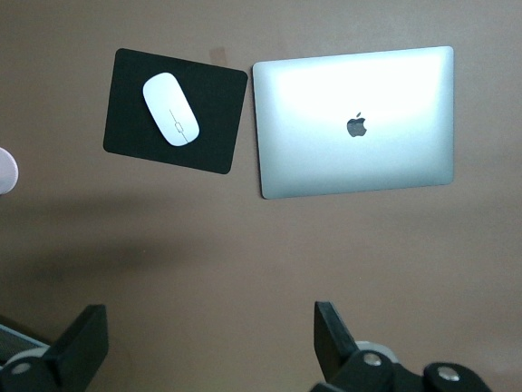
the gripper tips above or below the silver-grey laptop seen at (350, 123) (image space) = Below
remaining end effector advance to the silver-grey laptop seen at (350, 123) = 15 inches
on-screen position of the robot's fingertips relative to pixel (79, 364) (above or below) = Above
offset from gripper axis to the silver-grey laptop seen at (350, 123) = Right by 7 inches, up by 4 inches
